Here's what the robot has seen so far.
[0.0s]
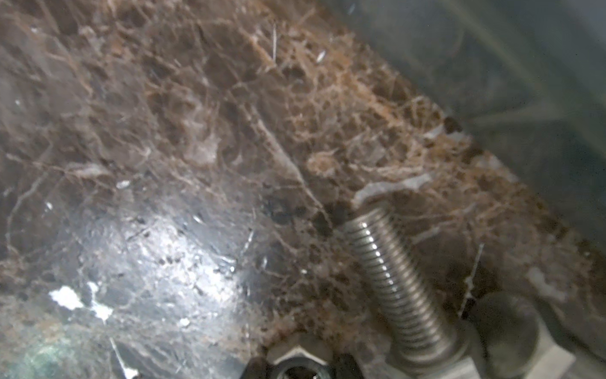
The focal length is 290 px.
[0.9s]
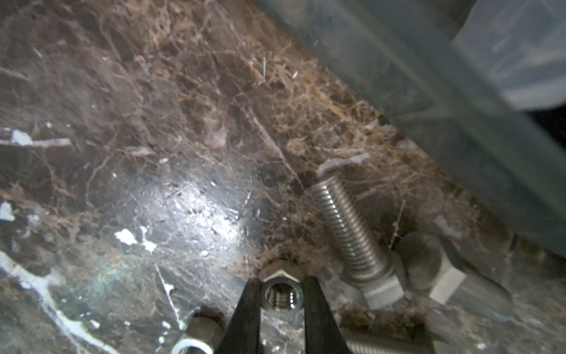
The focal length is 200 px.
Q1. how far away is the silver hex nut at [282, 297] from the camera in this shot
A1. 9.6 cm.

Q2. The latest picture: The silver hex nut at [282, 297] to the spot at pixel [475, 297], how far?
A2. 8.2 cm.

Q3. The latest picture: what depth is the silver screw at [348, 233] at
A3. 7.9 cm.

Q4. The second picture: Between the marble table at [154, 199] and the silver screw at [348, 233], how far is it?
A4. 9.2 cm.

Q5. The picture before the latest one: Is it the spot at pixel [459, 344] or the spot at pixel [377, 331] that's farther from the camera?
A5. The spot at pixel [377, 331].

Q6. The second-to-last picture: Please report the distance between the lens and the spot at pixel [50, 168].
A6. 9.0 cm.

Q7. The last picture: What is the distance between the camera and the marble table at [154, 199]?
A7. 9.7 cm.

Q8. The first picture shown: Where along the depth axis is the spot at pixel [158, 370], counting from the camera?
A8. 9.9 cm.

